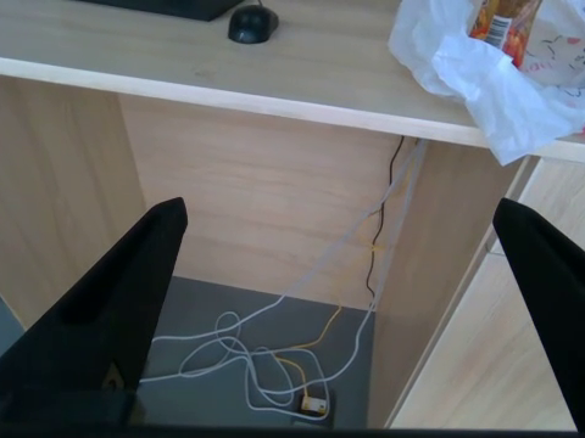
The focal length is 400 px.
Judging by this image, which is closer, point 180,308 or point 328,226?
point 328,226

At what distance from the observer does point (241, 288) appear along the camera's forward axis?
137.4cm

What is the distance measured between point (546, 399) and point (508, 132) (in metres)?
0.55

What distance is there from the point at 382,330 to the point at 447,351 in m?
0.50

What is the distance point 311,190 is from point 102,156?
510mm

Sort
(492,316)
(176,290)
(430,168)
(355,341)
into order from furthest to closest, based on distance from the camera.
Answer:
(176,290)
(355,341)
(430,168)
(492,316)

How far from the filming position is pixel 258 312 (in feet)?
4.28

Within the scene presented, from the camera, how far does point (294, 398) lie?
1.13 metres

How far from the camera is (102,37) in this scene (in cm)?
49.6

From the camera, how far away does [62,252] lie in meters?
0.93

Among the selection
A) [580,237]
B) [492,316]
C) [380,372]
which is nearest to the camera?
[580,237]

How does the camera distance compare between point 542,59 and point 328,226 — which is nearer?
point 542,59

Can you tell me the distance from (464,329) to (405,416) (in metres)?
0.30

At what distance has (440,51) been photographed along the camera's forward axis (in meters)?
0.32

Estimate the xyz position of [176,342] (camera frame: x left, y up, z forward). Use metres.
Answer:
(0.347, -0.377, 1.249)

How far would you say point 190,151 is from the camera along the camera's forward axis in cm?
106.3

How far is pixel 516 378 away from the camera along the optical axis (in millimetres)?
611

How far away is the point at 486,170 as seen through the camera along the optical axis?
1.631 feet

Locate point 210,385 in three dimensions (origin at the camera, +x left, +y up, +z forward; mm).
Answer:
(229, -475, 1163)

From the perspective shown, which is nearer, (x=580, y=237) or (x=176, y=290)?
(x=580, y=237)

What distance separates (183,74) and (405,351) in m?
0.62

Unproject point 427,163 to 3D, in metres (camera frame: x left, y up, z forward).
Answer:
(-0.290, 0.118, 0.842)

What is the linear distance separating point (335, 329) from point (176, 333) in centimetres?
49.6
